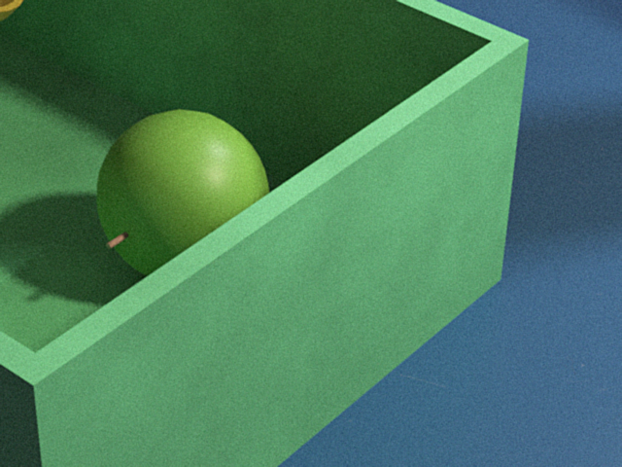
Between pixel 102,272 and pixel 80,88, the greater distance from the camera belongs to pixel 80,88.
Pixel 312,176 sits 587 mm from the camera.
From where the picture was taken, pixel 247,52 is about 758 mm away.
Taking depth into account, pixel 102,272 and pixel 189,30 are 124 mm apart.
The estimated depth of pixel 228,240 from the camera is 558 mm.
The vector from pixel 312,176 to pixel 228,240 has a length of 46 mm.
